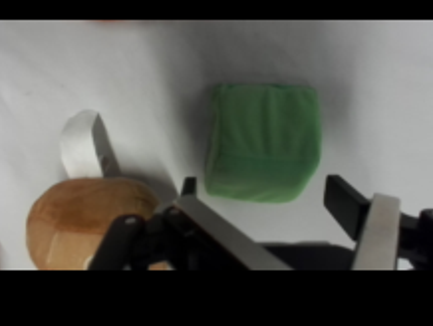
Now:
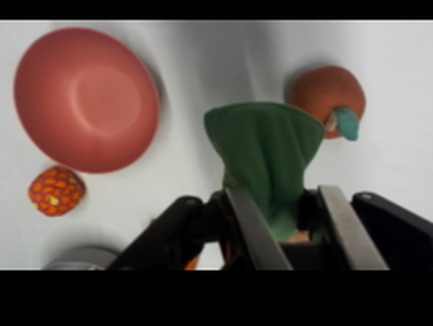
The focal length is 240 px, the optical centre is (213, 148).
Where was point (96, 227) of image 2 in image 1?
out of view
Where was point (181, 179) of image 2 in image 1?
out of view
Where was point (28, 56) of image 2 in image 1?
out of view
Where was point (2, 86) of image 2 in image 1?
out of view
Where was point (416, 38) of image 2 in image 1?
out of view
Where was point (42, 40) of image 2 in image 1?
out of view
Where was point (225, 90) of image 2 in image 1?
out of view
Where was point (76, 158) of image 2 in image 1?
out of view
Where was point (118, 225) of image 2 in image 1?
out of view
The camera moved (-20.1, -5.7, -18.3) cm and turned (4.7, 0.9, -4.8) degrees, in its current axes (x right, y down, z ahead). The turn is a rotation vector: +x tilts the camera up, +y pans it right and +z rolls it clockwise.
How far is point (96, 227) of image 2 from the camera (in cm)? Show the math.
In image 1: out of view, so can't triangulate
Estimated depth ≈ 39.9 cm
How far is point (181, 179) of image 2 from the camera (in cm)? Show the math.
In image 1: out of view, so can't triangulate
Estimated depth ≈ 37.7 cm
